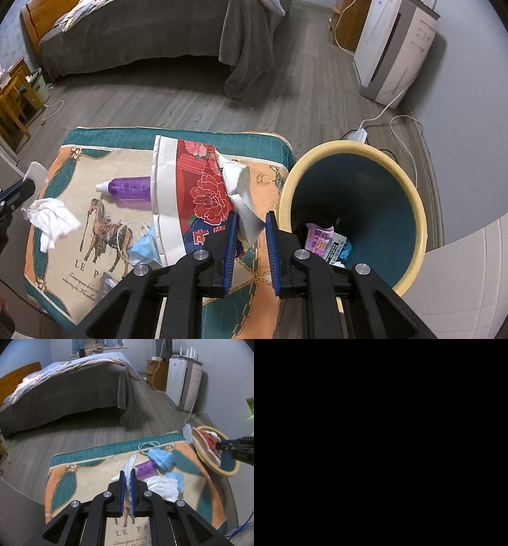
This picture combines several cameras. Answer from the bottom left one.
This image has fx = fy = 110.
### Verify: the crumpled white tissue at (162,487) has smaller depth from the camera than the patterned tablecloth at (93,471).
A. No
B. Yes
B

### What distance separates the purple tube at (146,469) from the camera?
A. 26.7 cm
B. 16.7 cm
A

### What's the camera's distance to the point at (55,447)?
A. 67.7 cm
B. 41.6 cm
A

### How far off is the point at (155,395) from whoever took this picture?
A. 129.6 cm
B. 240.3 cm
A

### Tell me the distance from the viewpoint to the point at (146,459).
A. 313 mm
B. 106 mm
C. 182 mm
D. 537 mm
A

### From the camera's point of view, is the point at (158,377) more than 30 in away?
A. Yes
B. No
A

